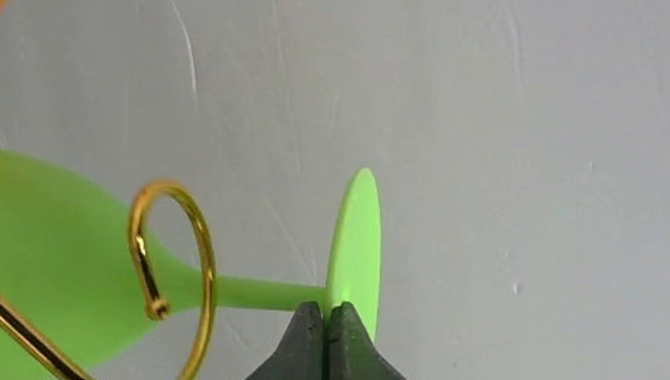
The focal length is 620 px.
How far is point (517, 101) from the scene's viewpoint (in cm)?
34.4

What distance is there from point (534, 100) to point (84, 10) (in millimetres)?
318

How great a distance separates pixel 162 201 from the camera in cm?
45.1

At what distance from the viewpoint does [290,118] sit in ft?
1.318

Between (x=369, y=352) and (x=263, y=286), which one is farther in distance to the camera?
(x=263, y=286)

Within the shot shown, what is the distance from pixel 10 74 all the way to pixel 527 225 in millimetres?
392

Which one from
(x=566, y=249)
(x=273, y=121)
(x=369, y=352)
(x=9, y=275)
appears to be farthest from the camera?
(x=273, y=121)

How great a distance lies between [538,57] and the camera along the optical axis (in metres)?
0.336

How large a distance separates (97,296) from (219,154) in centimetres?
26.6

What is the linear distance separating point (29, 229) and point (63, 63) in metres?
0.339

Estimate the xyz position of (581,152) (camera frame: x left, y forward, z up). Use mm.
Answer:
(-133, 335, 19)

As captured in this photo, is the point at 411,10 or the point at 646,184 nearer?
the point at 646,184

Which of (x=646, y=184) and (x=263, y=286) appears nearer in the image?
(x=263, y=286)

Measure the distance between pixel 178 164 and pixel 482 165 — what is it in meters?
0.215

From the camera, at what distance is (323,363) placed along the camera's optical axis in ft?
0.342

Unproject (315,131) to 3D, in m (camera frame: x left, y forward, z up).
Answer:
(0.013, 0.396, 0.036)

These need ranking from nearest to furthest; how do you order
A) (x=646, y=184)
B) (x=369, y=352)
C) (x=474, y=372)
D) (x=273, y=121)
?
(x=369, y=352) < (x=646, y=184) < (x=474, y=372) < (x=273, y=121)

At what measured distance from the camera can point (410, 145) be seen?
37.3 centimetres

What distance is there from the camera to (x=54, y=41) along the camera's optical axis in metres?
0.464

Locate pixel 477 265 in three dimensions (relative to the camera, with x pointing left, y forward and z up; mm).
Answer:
(-86, 368, -46)

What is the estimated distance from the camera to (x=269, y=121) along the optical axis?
40.8 cm

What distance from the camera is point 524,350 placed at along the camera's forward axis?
36.5 cm

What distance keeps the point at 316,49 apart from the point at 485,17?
10.3cm
